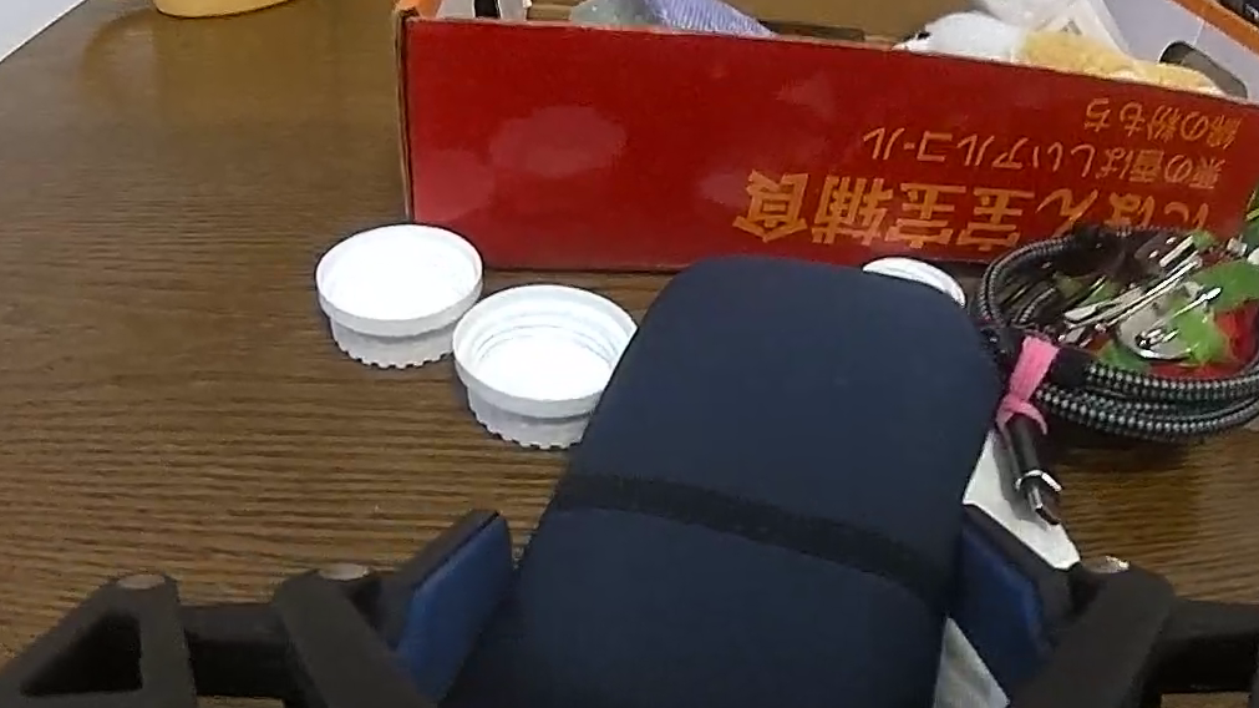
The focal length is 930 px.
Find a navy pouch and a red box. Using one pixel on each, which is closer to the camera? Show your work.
Navy pouch: pixel (771, 460), depth ~ 14.0 cm
Red box: pixel (858, 161), depth ~ 24.4 cm
Depths: 14.0 < 24.4
Closer: navy pouch
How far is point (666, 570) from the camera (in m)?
0.129
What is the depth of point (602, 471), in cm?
14.1
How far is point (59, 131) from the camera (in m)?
0.299
